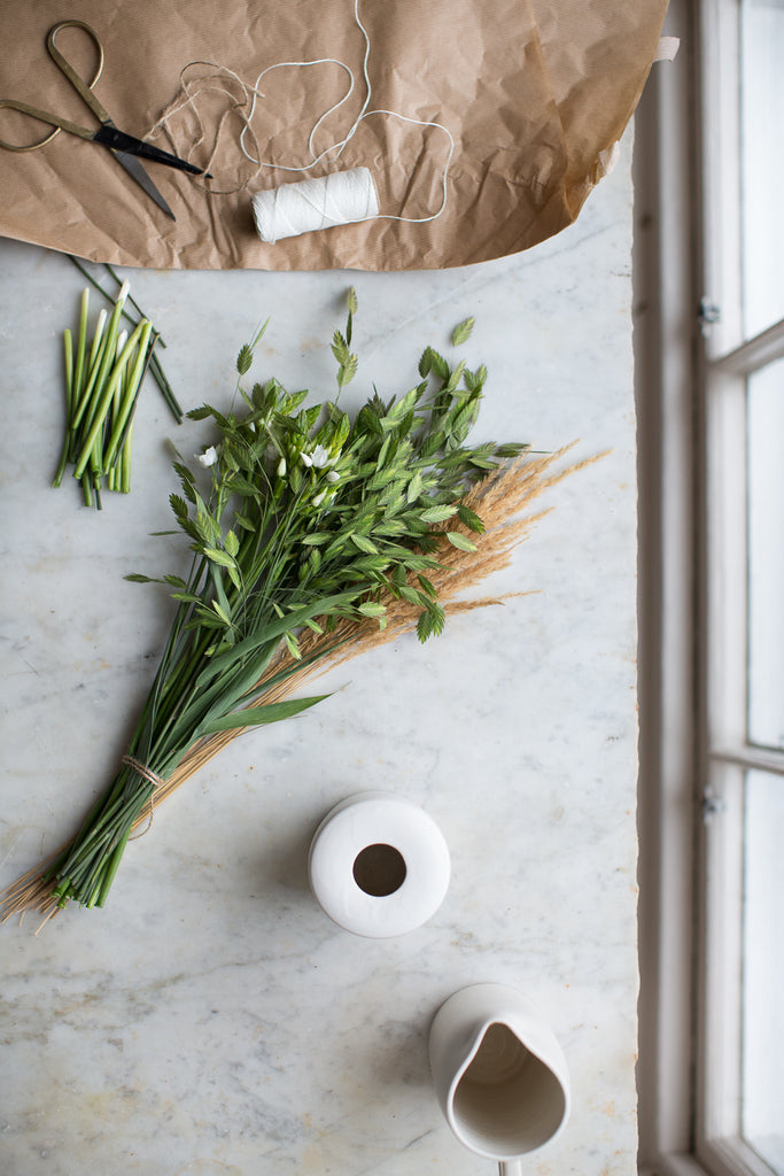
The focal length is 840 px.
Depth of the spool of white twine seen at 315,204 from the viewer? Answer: 57.7 centimetres or so.
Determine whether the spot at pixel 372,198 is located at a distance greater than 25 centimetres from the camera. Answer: Yes
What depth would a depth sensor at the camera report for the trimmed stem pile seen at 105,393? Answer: Somewhere near 59.3 centimetres.
